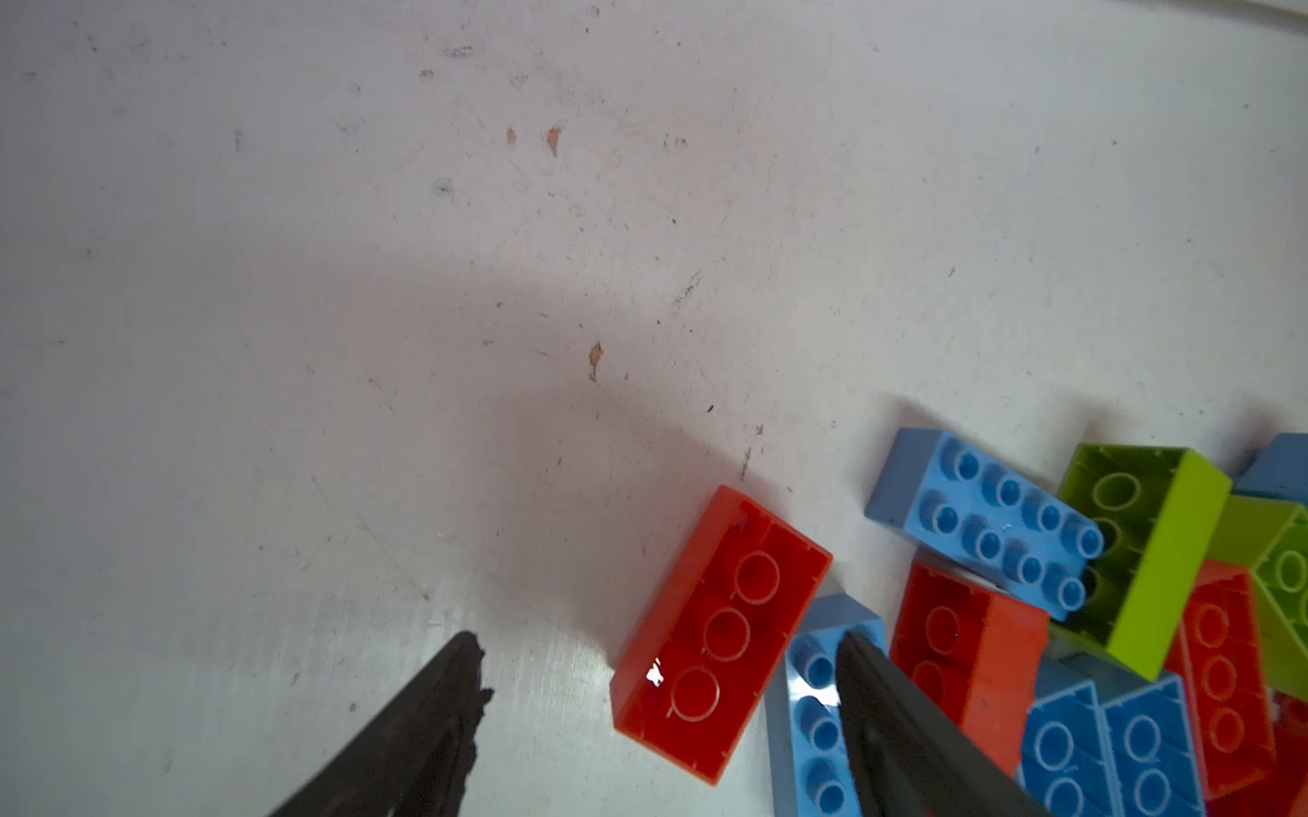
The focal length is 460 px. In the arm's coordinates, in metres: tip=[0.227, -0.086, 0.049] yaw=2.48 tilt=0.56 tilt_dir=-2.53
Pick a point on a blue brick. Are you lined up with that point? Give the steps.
Blue brick: pixel (815, 707)
Where the gripper would land: (626, 590)
Offset right in the picture ≈ 0.053 m
Offset up in the picture ≈ -0.030 m
Picture right, in the arm's axes = (cos(yaw), sin(yaw)) = (cos(2.48), sin(2.48)) = (-0.789, 0.614)
Picture up, in the arm's axes = (-sin(yaw), cos(yaw)) = (-0.614, -0.789)
Move = offset right × picture right + offset up × picture up = 0.053 × (-0.789, 0.614) + (-0.030) × (-0.614, -0.789) = (-0.023, 0.056) m
Goal = tip + move = (0.227, -0.086) + (-0.023, 0.056) = (0.204, -0.030) m
Length of the move = √((-0.023)² + 0.056²) = 0.061 m
Lined up (within 0.02 m)? 0.061 ≥ 0.02, so no
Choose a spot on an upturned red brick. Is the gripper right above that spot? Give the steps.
Upturned red brick: pixel (714, 637)
Where the gripper would land: (626, 590)
Offset right in the picture ≈ 0.022 m
Offset up in the picture ≈ -0.008 m
Picture right, in the arm's axes = (cos(yaw), sin(yaw)) = (cos(2.48), sin(2.48)) = (-0.789, 0.614)
Picture up, in the arm's axes = (-sin(yaw), cos(yaw)) = (-0.614, -0.789)
Move = offset right × picture right + offset up × picture up = 0.022 × (-0.789, 0.614) + (-0.008) × (-0.614, -0.789) = (-0.012, 0.020) m
Goal = tip + move = (0.227, -0.086) + (-0.012, 0.020) = (0.215, -0.066) m
Length of the move = √((-0.012)² + 0.020²) = 0.023 m
Lined up (within 0.02 m)? 0.023 ≥ 0.02, so no
